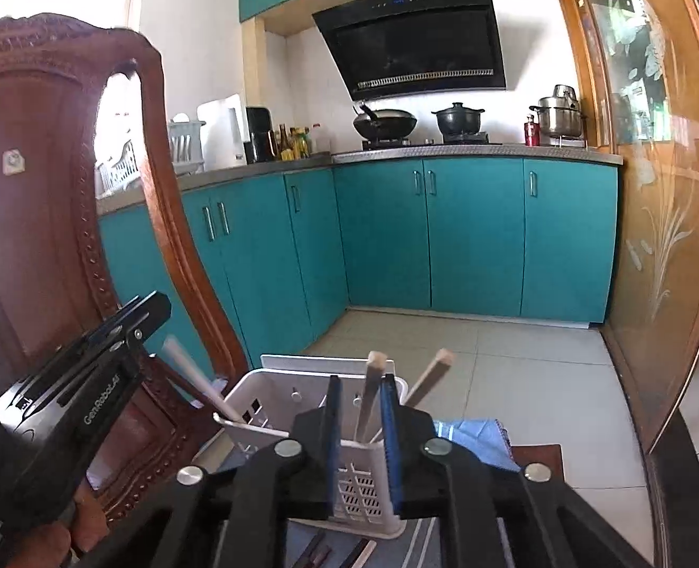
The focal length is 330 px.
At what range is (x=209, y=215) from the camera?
2.796 ft

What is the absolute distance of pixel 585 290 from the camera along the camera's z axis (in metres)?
1.14

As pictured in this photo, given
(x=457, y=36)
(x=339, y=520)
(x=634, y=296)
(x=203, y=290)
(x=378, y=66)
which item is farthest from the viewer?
(x=378, y=66)

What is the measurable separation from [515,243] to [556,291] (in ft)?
0.94

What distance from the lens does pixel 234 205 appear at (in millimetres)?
937

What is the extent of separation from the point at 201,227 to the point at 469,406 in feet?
3.20

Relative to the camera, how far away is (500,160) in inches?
44.47

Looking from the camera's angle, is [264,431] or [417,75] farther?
[417,75]

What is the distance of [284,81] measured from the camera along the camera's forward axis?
5.972ft

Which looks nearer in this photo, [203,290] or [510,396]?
[203,290]

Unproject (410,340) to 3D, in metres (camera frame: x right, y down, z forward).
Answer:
(0.261, 0.240, 1.362)

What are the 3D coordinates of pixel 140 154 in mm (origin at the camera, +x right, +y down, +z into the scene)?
(-242, -153, 299)

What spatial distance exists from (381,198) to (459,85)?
813 millimetres

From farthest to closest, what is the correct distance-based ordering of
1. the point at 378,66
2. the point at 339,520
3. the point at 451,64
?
the point at 378,66, the point at 451,64, the point at 339,520

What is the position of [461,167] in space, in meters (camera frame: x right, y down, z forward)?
(0.448, -0.477, 1.211)

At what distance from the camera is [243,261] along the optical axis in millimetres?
993

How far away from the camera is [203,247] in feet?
2.76

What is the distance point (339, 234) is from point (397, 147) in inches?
19.57

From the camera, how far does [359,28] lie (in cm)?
129.4

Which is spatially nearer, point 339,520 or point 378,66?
point 339,520

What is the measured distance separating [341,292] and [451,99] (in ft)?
3.99

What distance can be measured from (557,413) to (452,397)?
0.37m

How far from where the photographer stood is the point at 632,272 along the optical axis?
87.8 centimetres
